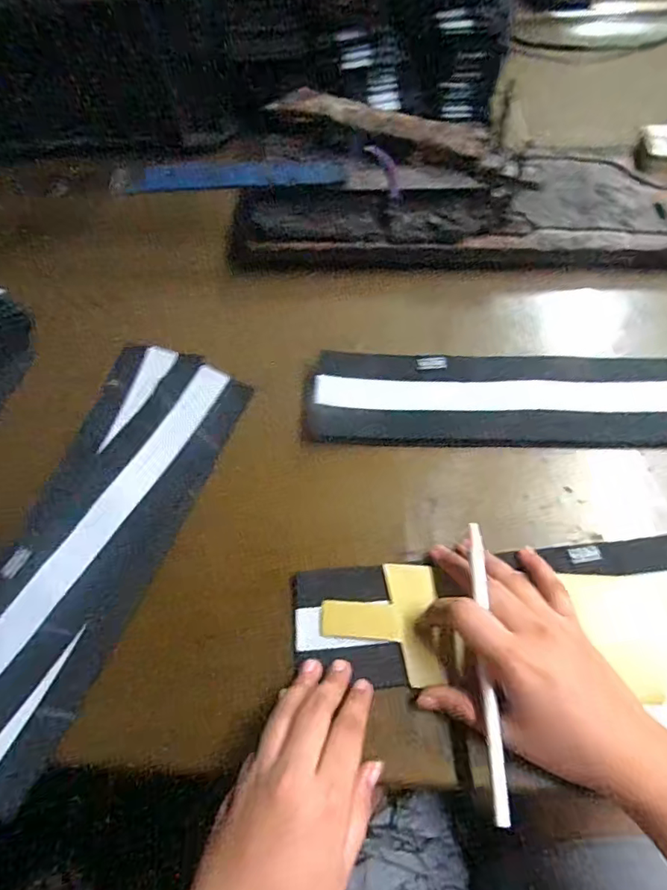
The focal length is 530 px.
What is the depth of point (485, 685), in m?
0.309
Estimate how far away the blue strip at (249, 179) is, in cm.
50.0
